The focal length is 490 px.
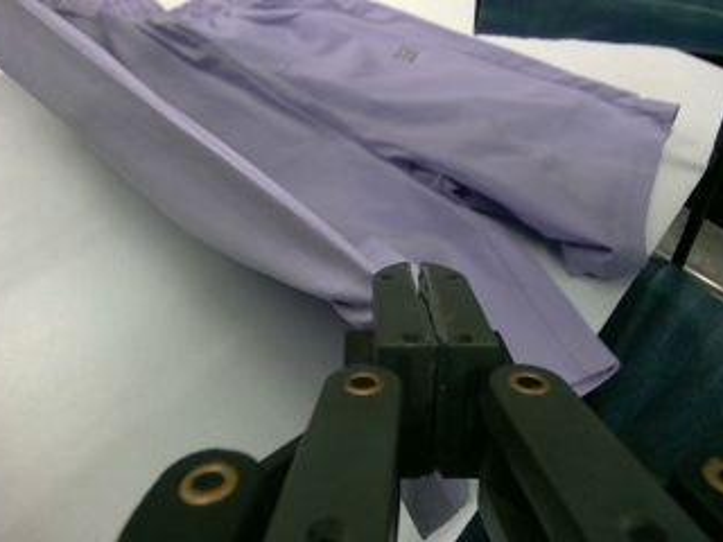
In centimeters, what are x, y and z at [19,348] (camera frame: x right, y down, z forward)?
(-14.6, 3.3, 21.2)

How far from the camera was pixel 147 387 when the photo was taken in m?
0.209

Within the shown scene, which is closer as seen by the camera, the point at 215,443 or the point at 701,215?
the point at 215,443

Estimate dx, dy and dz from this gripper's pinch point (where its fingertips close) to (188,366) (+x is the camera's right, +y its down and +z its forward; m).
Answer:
(-0.088, 0.035, 0.103)

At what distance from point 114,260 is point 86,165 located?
75 millimetres

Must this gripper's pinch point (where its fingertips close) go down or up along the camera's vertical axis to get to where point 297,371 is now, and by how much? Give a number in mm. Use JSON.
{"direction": "down", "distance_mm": 38}

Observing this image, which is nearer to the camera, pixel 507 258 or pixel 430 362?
pixel 430 362

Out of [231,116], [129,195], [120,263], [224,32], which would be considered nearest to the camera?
[120,263]

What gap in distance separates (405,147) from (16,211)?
217mm

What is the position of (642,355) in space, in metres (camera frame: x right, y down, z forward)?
(0.178, 0.054, 0.304)

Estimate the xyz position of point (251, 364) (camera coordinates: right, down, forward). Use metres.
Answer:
(-0.049, 0.042, 0.221)

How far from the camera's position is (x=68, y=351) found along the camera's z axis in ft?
0.702

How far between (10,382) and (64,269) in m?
0.059

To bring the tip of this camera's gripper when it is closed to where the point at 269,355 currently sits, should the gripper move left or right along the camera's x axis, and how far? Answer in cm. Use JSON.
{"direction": "left", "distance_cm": 5.4}

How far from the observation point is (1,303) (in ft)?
0.735

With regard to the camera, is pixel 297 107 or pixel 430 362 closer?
pixel 430 362

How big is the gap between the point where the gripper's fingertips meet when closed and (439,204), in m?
0.179

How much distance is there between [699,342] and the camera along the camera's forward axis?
302 mm

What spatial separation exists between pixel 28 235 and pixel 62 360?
77 millimetres

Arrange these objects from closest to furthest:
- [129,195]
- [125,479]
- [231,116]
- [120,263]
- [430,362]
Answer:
[430,362], [125,479], [120,263], [129,195], [231,116]

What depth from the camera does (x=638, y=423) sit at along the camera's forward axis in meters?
0.277

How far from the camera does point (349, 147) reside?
30.6 cm

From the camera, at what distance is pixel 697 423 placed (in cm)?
26.2

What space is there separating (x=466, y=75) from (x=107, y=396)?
31.4 centimetres

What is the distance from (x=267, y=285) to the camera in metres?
0.248

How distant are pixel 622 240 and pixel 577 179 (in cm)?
4.8

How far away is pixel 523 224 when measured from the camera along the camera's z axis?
0.293m
